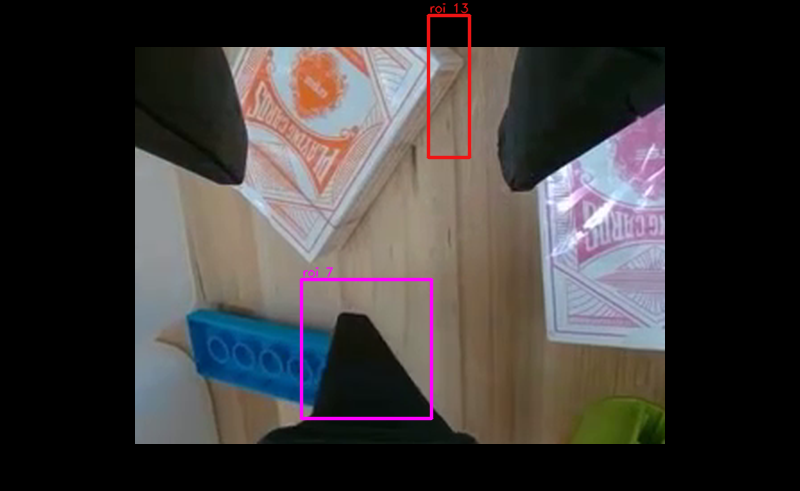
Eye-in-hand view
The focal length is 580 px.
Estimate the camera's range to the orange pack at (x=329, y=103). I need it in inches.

~7.8 inches

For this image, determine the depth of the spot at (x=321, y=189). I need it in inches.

~8.2 inches

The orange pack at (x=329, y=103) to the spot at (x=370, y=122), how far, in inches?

~0.7 inches

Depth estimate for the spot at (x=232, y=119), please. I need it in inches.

~4.0 inches

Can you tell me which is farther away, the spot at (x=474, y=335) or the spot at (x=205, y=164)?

the spot at (x=474, y=335)

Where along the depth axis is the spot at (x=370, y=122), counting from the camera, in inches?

~7.6 inches

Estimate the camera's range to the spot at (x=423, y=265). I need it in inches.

~8.7 inches

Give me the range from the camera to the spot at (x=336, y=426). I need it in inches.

~5.9 inches

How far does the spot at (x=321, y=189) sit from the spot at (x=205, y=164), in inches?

~4.5 inches

